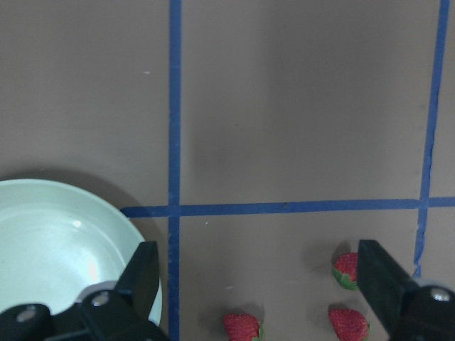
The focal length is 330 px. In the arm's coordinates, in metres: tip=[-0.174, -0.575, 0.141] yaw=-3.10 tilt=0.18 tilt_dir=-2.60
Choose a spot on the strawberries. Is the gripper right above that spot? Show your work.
Strawberries: pixel (346, 269)
Spot straight below the gripper: (225, 195)
Offset right in the image: about 0.105 m
Offset up in the image: about -0.067 m
Image right, in the arm's axes = (cos(yaw), sin(yaw)) = (cos(-3.10), sin(-3.10)) = (-0.999, -0.042)
Image up, in the arm's axes = (-sin(yaw), cos(yaw)) = (0.042, -0.999)
Move = offset right * image right + offset up * image up = 0.105 * (-0.999, -0.042) + (-0.067) * (0.042, -0.999) = (-0.108, 0.063) m
Goal = tip + move = (-0.174, -0.575) + (-0.108, 0.063) = (-0.282, -0.512) m
Length of the move = sqrt((-0.108)^2 + 0.063^2) = 0.125 m
Lined up (within 0.02 m)? 0.125 >= 0.02, so no
